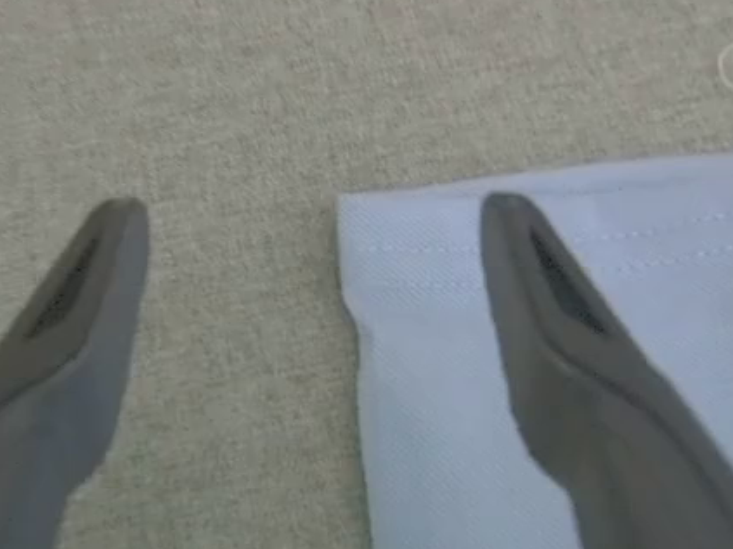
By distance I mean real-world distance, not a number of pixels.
Straight-line distance, the spot at pixel 590,38 to the spot at pixel 281,447: 10 centimeters.
The depth of the spot at pixel 590,38 is 18 centimeters.
The spot at pixel 205,11 sits 18 centimeters from the camera.
From the spot at pixel 205,11 to the spot at pixel 383,75 it is 4 centimeters.
From where the picture was taken, the spot at pixel 241,193 is about 17 centimeters away.
The z-distance from the camera to the spot at pixel 175,276 is 16 centimeters.
